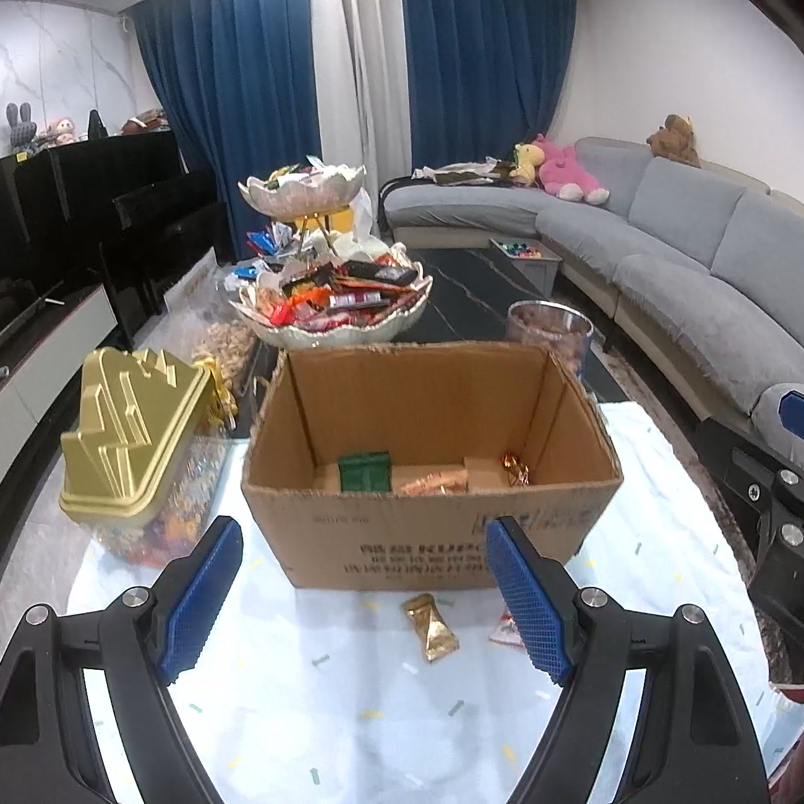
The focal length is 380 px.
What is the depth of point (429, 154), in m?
2.06
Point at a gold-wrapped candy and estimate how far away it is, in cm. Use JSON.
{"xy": [428, 625], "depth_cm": 27.0}
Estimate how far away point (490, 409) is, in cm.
34.0
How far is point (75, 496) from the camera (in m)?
0.27
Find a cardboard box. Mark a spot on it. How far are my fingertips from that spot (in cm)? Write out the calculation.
Where the fingertips would meet: pixel (363, 519), depth ≈ 13.1 cm
Cardboard box: pixel (430, 526), depth ≈ 22.0 cm
Forward = object depth - fingertip depth = 22.0 - 13.1 = 8.9 cm
Right of the fingertips ≈ 4.0 cm
Down from the fingertips ≈ 2.9 cm
Distance = √(forward² + right² + down²) = √(8.9² + 4.0² + 2.9²) = 10.2 cm
